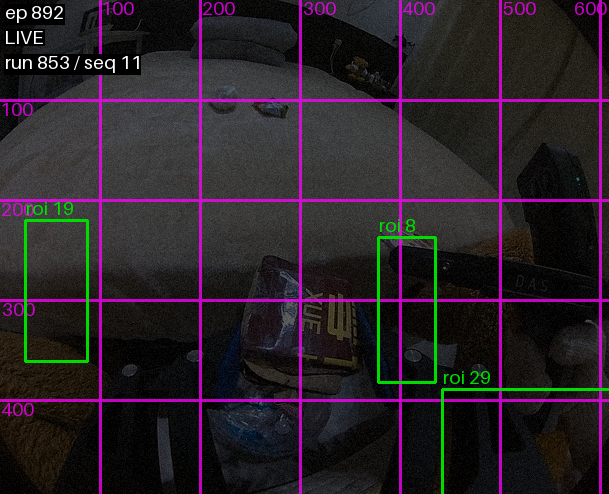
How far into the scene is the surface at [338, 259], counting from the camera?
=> Approx. 24.1 cm.
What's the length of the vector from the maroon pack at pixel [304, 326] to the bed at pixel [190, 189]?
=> Approx. 16.6 cm.
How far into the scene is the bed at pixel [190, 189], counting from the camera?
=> Approx. 19.1 cm.
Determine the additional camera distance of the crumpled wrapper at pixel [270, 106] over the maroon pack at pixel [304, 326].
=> Approx. 25.0 cm.
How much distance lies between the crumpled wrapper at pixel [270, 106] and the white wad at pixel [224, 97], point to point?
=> Approx. 8.3 cm.
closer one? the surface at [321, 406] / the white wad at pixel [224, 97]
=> The white wad at pixel [224, 97].
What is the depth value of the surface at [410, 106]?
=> Approx. 163.4 cm.
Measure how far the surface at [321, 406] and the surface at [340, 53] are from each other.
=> Approx. 240.1 cm.
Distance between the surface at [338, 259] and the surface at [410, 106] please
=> Approx. 211.8 cm.
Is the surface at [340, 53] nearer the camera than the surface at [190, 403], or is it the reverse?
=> The surface at [190, 403].
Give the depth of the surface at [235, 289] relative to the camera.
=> Approx. 20.7 cm.
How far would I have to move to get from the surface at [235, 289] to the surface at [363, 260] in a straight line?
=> Approx. 14.2 cm.
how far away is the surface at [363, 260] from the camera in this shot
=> Approx. 25.9 cm.
